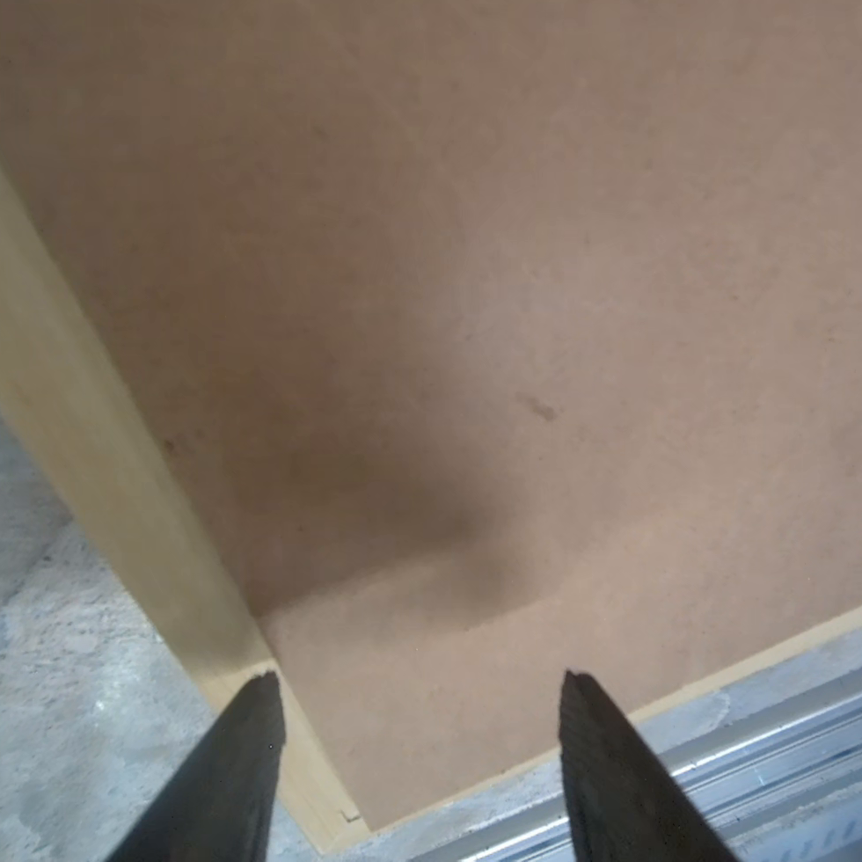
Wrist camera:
Distance from the fingertips to the brown board at column 665, row 204: 82 millimeters.
